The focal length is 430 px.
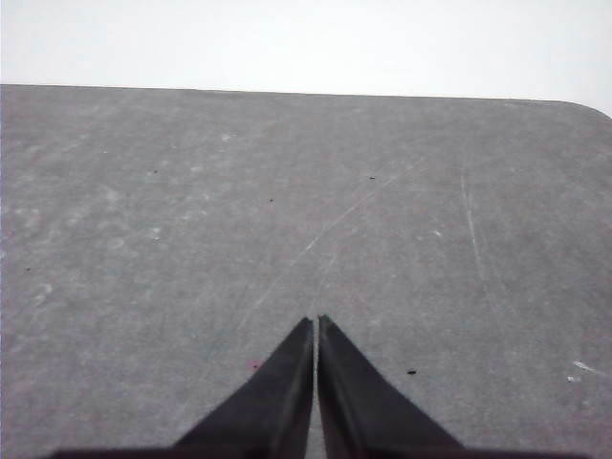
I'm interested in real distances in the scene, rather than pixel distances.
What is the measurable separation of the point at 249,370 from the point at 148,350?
2.46 inches

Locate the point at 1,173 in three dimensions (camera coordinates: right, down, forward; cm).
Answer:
(-31.3, -5.5, 43.4)

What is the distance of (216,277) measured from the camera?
314mm

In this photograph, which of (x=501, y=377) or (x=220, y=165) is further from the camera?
(x=220, y=165)

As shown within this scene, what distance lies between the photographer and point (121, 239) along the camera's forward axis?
1.144 feet

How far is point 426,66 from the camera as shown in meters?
0.670

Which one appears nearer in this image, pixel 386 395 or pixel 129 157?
pixel 386 395

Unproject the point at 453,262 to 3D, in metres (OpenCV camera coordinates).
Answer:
(0.109, 0.027, 0.339)

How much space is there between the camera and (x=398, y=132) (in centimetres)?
56.4

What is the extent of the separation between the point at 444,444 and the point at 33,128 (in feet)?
2.000

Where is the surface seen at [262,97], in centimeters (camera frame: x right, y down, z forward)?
(-8.0, -20.3, 66.9)

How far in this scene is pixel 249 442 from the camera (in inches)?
2.64

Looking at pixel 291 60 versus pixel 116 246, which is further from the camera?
pixel 291 60

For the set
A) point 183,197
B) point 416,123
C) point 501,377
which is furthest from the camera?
point 416,123

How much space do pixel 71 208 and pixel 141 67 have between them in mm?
369

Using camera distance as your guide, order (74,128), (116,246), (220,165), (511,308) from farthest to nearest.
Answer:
(74,128) → (220,165) → (116,246) → (511,308)

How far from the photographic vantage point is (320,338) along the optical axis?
0.109 m

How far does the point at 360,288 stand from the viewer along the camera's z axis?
0.310 metres

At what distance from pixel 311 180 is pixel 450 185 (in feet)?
0.473

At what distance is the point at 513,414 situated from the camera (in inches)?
9.10

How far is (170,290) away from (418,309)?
0.562 ft

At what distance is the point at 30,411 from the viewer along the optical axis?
0.222 metres

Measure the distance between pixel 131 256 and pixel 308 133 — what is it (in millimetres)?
293
